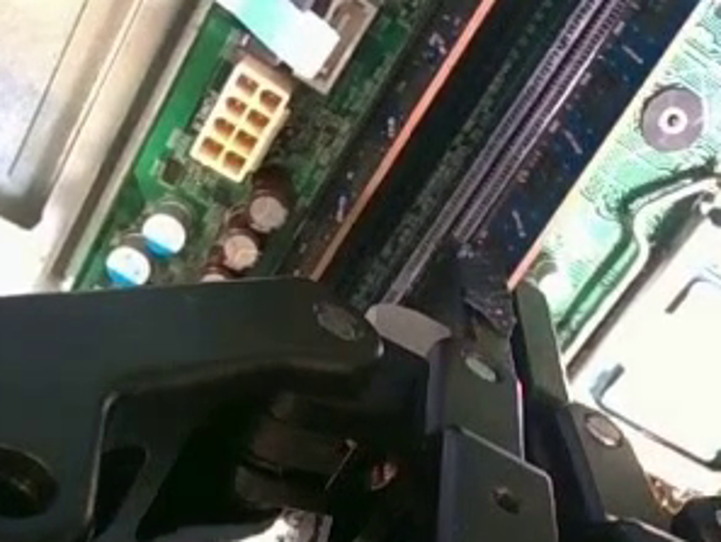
What's the distance from my viewpoint to point (392,232)?
179 millimetres
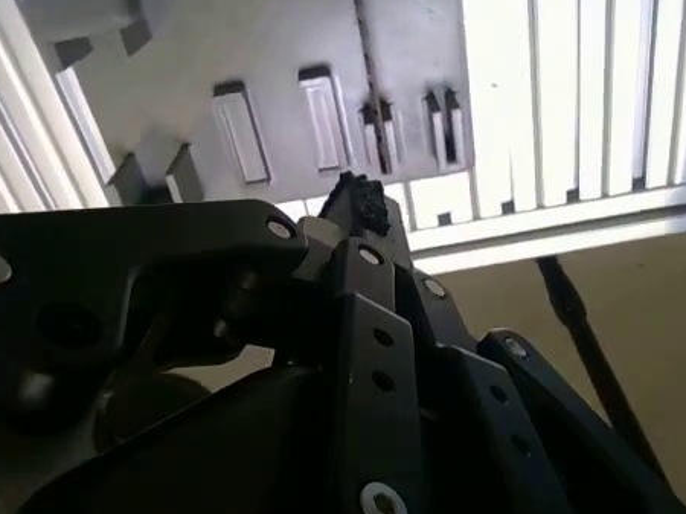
What's the distance from my viewpoint to point (133,235)?
89 millimetres
